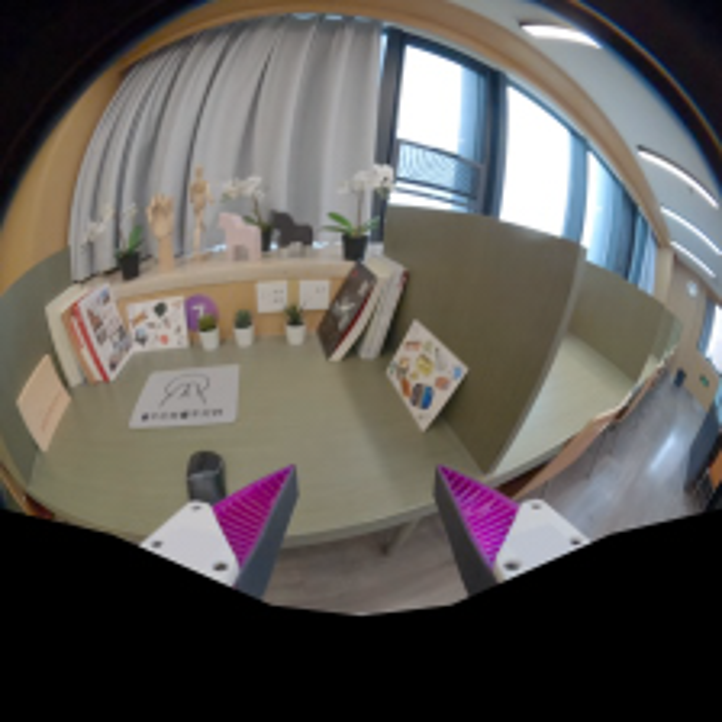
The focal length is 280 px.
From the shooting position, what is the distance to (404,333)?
0.692 meters

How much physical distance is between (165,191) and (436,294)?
3.321 ft

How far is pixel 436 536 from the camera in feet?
3.362

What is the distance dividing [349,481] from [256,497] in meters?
0.331

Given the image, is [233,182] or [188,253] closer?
[233,182]

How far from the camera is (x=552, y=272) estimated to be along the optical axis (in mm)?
282

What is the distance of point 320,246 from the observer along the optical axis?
0.968m

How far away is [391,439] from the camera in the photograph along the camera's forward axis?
501mm

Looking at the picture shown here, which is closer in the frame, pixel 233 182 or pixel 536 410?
pixel 536 410

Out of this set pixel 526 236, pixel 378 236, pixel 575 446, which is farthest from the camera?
pixel 378 236

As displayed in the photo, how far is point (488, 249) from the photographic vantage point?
1.266 feet

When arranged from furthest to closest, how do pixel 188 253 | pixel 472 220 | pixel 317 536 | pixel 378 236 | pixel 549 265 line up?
pixel 378 236
pixel 188 253
pixel 472 220
pixel 317 536
pixel 549 265

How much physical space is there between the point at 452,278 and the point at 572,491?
1567 mm

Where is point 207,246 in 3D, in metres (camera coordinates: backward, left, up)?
(-0.948, 0.619, 0.458)

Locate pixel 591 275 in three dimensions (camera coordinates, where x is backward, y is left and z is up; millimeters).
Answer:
(-890, -1026, 377)

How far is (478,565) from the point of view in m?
0.069

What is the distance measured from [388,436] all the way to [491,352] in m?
0.238

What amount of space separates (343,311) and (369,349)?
121mm

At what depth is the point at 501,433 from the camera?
39.8cm

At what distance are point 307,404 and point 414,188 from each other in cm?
118.2

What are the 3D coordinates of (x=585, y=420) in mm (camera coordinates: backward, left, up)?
(-563, -600, -163)

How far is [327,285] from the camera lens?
778mm

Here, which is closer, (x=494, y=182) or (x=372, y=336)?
(x=372, y=336)
